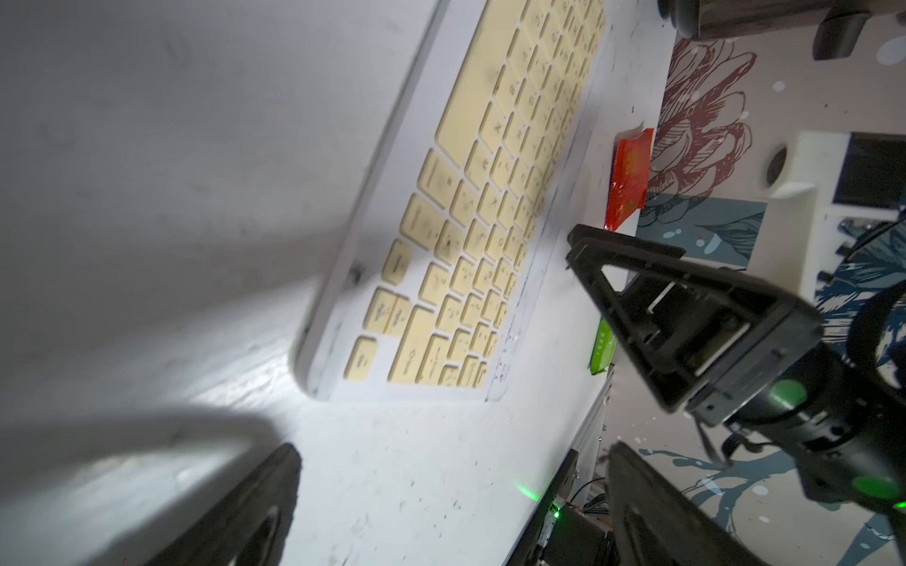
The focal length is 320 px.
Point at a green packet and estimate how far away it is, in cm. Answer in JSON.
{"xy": [596, 364], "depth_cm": 41.4}
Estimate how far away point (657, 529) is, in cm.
7.3
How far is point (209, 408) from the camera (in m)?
0.080
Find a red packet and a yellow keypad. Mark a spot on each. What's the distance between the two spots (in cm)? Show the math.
Red packet: at (633, 150), depth ≈ 31.2 cm
Yellow keypad: at (360, 362), depth ≈ 11.5 cm
Difference in the image plane ≈ 25.7 cm
Depth difference = 31.2 - 11.5 = 19.7 cm
Distance = √(difference in the image plane² + depth difference²) = √(25.7² + 19.7²) = 32.4 cm
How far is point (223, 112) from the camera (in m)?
0.069
